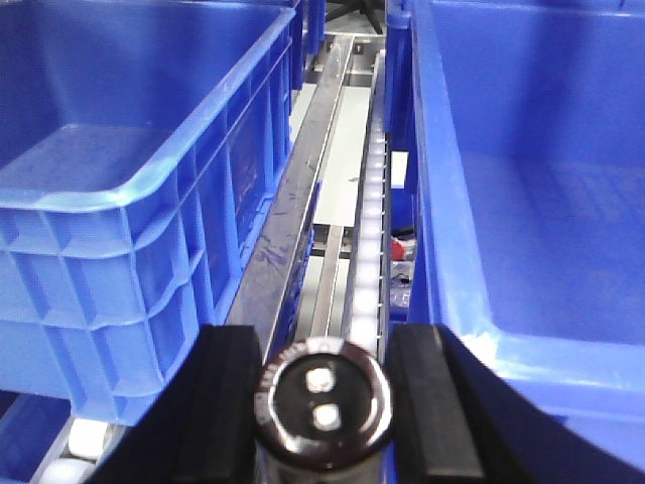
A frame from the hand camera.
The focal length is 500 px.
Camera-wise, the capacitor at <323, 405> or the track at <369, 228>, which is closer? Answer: That would be the capacitor.
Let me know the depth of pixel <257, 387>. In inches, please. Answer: Roughly 3.7 in from the viewpoint.
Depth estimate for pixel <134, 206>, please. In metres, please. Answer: About 0.229 m.
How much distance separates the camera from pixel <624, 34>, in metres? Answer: Somewhere near 0.514 m.
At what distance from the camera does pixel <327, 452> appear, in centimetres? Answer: 8.5 cm, roughly.
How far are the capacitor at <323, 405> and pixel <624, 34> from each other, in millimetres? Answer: I'd say 570 mm.
